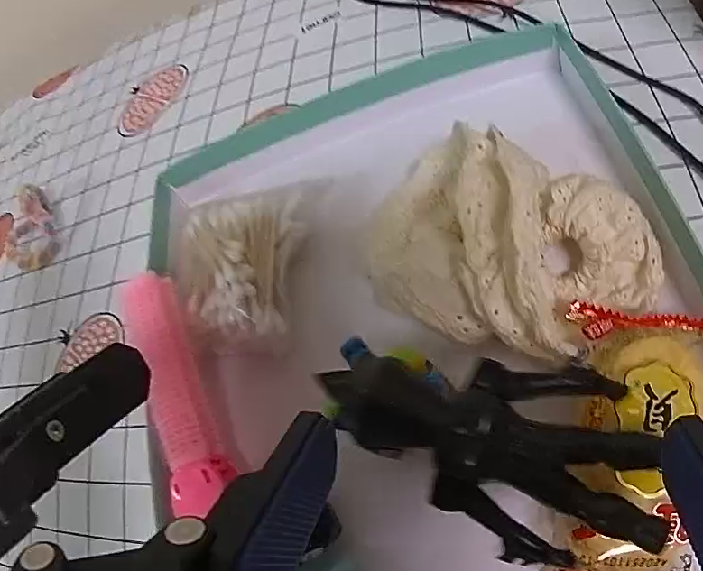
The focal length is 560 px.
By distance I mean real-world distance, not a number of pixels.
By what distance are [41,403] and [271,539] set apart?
7.8 centimetres

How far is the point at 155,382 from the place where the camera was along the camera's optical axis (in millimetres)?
221

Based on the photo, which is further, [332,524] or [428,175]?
[428,175]

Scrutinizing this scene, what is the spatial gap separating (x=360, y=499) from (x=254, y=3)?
38.8 centimetres

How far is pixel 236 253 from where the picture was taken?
0.794 ft

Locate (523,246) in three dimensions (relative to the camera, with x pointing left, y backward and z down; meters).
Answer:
(-0.055, -0.171, -0.012)

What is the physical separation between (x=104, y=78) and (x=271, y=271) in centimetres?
35.6

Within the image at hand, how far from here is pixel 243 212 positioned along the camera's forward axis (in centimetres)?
26.0

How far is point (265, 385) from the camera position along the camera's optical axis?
0.802 feet

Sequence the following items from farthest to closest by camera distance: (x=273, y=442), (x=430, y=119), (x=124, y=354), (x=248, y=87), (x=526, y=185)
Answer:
(x=248, y=87), (x=430, y=119), (x=273, y=442), (x=526, y=185), (x=124, y=354)

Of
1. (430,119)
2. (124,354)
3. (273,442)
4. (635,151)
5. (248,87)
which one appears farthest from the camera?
(248,87)

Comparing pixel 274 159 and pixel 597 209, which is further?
pixel 274 159

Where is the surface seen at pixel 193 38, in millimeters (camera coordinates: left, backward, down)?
(144, -427, -203)

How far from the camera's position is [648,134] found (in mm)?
229

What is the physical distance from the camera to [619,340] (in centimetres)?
16.5

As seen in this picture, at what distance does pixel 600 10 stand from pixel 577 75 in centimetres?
8.3

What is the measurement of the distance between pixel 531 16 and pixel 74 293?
33.1 centimetres

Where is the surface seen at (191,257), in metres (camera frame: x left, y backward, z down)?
(0.079, -0.263, -0.013)

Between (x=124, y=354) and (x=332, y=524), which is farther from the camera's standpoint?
(x=332, y=524)

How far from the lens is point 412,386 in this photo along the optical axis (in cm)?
14.7

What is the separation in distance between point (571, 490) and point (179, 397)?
15.4cm

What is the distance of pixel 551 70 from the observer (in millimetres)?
263

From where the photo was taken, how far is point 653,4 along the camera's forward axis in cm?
26.5
